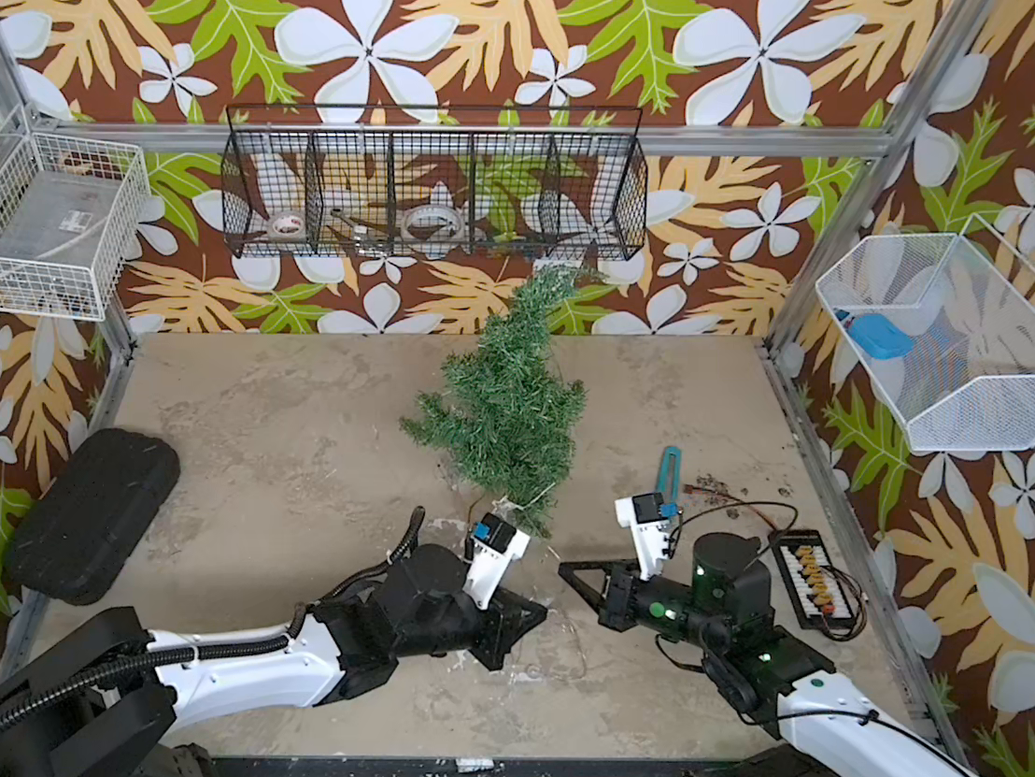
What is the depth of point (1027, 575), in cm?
75.3
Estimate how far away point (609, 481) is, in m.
1.05
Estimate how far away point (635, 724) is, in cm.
83.4
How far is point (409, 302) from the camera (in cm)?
121.3
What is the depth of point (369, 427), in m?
1.11
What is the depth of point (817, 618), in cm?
89.6
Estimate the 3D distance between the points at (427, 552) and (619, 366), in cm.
69.7
